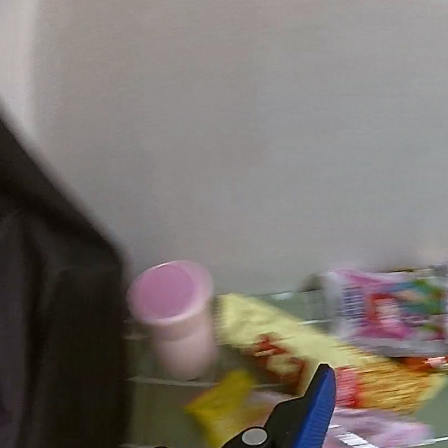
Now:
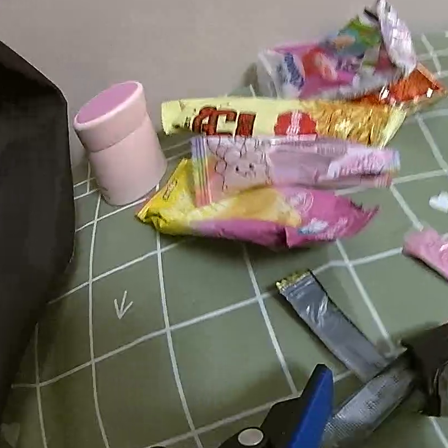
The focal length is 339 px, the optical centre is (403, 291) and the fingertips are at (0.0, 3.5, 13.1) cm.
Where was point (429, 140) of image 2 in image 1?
out of view
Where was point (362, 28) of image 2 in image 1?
[429, 287]
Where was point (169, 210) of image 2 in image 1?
[215, 421]
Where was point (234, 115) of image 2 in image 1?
[291, 358]
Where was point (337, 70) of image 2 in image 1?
[398, 321]
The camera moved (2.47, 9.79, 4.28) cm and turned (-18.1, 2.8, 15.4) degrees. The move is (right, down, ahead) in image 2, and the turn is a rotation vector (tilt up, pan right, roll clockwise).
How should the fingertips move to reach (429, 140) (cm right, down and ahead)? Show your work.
In image 1: out of view, so can't triangulate
Estimated depth ≈ 22.8 cm
Right of the camera ≈ 1.9 cm
Down from the camera ≈ -11.0 cm
Offset = (right, down, depth) - fingertips = (1.9, -11.0, 22.8) - (0.0, 3.5, 13.1) = (1.9, -14.5, 9.7) cm
Between the fingers? no
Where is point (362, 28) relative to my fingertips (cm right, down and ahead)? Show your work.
In image 1: (429, 287)
Lens distortion: too large to triangulate
Estimated depth ≈ 17.0 cm
Right of the camera ≈ -2.7 cm
Down from the camera ≈ -17.2 cm
Offset = (right, down, depth) - fingertips = (-2.7, -17.2, 17.0) - (0.0, 3.5, 13.1) = (-2.7, -20.7, 3.9) cm
Between the fingers? no
